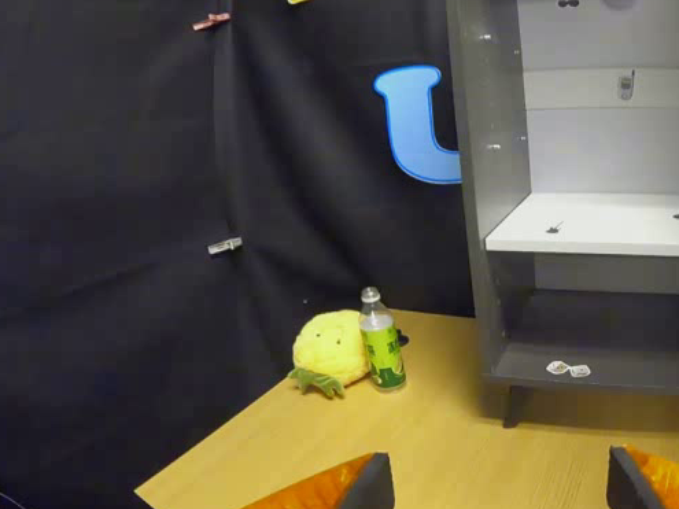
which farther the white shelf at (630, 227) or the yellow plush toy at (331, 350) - the yellow plush toy
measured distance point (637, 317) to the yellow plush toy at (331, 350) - 54.3 cm
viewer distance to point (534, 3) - 59.6 cm
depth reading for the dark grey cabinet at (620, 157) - 60.0 cm
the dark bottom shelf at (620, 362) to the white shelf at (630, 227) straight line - 21.8 cm
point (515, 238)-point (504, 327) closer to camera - point (515, 238)
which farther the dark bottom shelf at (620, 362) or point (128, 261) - point (128, 261)
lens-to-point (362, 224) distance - 109.5 cm
